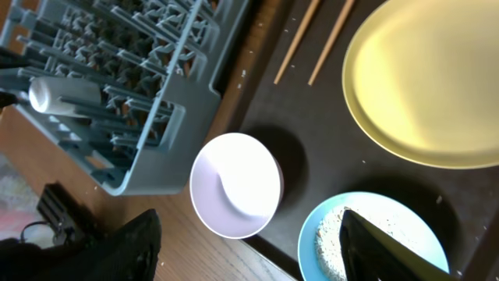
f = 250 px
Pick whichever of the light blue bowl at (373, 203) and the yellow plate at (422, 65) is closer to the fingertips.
The light blue bowl
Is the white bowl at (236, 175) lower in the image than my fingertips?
No
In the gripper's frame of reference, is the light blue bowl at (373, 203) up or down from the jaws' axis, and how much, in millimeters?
Down by 79 mm
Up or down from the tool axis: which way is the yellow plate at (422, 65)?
Up
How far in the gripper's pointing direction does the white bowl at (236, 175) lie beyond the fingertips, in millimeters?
About 216 mm
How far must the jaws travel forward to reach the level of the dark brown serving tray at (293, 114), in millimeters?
About 228 mm
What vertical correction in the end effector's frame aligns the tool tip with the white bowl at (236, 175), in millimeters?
Down by 112 mm
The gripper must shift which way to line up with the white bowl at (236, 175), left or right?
Left
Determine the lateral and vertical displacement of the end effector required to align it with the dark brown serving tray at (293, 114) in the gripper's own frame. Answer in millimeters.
Right by 56 mm, then down by 31 mm
